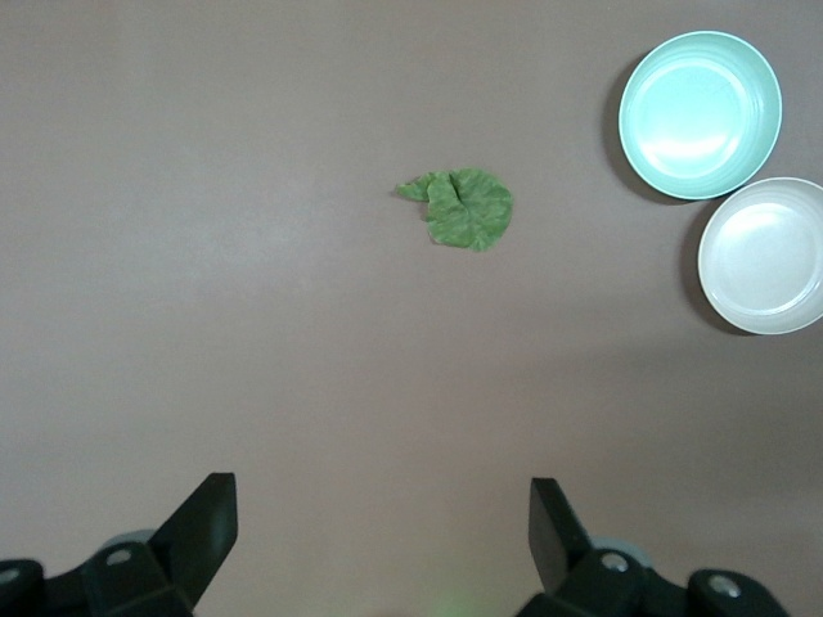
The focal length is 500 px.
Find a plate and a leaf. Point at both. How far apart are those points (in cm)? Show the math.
Plate: pixel (701, 106), depth: about 62.3 cm
Leaf: pixel (470, 202), depth: about 63.9 cm
Difference across the image: about 31.4 cm
Depth difference = 63.9 - 62.3 = 1.6 cm
Total distance = sqrt(difference across the image^2 + depth difference^2) = sqrt(31.4^2 + 1.6^2) = 31.4 cm
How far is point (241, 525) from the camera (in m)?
0.700
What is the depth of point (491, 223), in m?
0.643
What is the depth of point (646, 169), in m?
0.623
